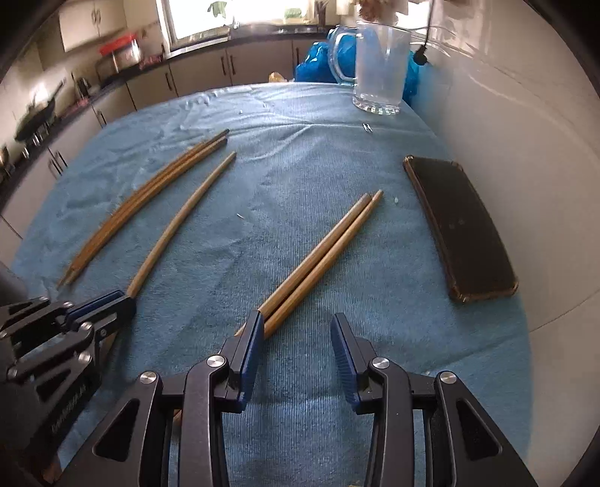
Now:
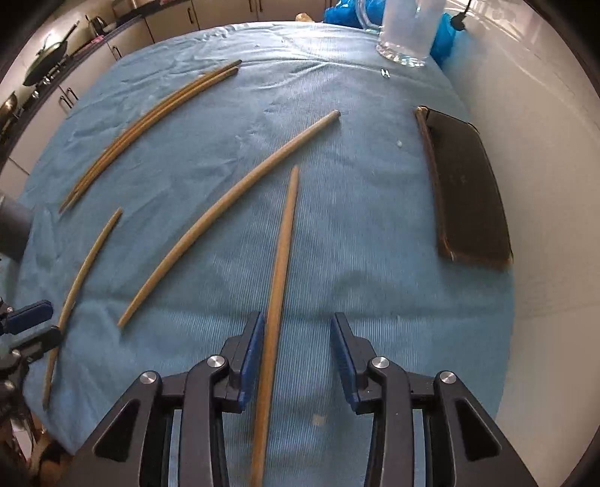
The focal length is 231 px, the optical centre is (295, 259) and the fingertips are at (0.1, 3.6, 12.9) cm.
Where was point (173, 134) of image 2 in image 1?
[170, 212]
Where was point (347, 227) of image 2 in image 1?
[364, 295]
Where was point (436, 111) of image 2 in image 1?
[422, 157]
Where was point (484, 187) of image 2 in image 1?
[481, 225]
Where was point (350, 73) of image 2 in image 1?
[336, 133]
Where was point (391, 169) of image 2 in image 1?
[394, 229]
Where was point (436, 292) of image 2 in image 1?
[456, 338]
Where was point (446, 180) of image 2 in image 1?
[445, 227]
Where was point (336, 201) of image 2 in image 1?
[349, 272]
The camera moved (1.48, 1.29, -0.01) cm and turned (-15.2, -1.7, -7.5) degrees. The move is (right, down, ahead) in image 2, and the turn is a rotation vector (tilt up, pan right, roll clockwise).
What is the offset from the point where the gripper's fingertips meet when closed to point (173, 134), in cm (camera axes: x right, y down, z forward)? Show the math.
Match in image 1: (170, 212)
Lens distortion: too large to triangulate
Depth by eye ≈ 17.0 cm
Right of the camera ≈ -11.4 cm
Down from the camera ≈ -11.7 cm
Offset = (right, down, depth) − fingertips = (-11.4, -11.7, 17.0) − (0.1, 3.6, 12.9) = (-11.5, -15.3, 4.1) cm
Between the fingers? no
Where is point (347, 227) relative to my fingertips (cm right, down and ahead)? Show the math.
Match in image 1: (364, 295)
Lens distortion: small
With the camera's turn undone = (364, 295) rotated by (15.2, 1.7, 7.5) degrees = (369, 243)
Parallax in x = 369 − 347 = 22 px
Pixels from centre = 369 − 295 = 74 px
Depth = (focal length × move right − pixels from centre × move ahead) ÷ parallax = (231 × 1.48 − 74 × (-0.01)) ÷ 22 = (341.88 − (-0.74)) ÷ 22 = 342.62 ÷ 22 = 15.6 cm
Right of the camera = (x − centre x) × depth ÷ focal length = (347 − 295) × 15.6 ÷ 231 = 3.5 cm
Down from the camera = (y − centre y) × depth ÷ focal length = (227 − 259) × 15.6 ÷ 231 = -2.2 cm
Offset = (right, down, depth) − fingertips = (3.5, -2.2, 15.6) − (0.1, 3.6, 12.9) = (3.4, -5.8, 2.7) cm
Between the fingers? no
